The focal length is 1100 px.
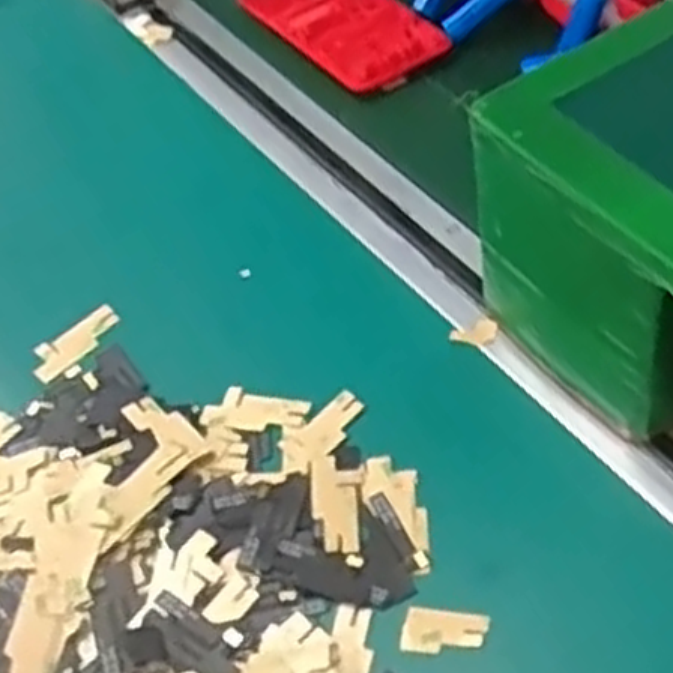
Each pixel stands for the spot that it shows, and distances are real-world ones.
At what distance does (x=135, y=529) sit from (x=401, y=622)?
99 millimetres

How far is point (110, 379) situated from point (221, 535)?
0.090 metres

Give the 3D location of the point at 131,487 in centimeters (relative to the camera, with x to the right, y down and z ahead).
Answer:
(-7.1, 5.3, 40.2)

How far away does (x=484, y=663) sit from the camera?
1.154 ft

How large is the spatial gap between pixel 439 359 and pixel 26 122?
0.641m

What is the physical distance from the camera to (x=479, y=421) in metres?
0.411

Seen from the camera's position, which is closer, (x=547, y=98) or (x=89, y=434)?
(x=547, y=98)

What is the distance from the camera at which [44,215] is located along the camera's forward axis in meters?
1.056

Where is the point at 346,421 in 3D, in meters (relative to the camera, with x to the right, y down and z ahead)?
(0.005, 0.032, 0.418)

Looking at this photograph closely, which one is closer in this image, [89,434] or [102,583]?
[102,583]

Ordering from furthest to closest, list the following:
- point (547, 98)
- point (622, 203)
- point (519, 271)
point (519, 271)
point (547, 98)
point (622, 203)

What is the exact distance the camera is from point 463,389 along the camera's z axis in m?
0.421

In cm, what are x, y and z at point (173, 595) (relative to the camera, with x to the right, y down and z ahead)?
(-5.3, 8.7, 38.0)

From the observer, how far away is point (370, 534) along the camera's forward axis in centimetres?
38.5

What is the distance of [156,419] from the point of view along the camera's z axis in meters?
0.426

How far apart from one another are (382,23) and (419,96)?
5.0 centimetres

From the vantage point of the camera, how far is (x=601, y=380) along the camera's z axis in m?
0.387

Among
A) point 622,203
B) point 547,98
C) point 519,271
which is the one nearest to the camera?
point 622,203

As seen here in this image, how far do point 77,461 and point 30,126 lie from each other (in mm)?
621

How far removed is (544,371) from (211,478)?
0.131 metres

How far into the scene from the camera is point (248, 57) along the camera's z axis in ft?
1.886

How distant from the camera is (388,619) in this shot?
0.366m

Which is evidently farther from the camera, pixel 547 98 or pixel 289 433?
pixel 289 433
